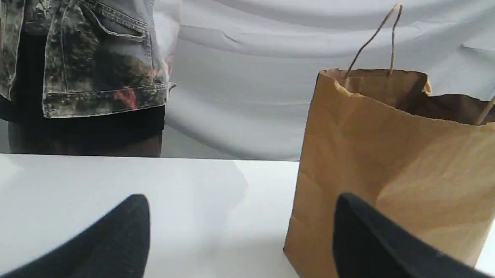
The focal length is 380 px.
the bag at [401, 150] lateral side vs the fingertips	right
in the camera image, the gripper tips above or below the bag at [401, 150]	below
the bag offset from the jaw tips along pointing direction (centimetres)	21.7
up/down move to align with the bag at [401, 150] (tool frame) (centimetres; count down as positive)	6.8
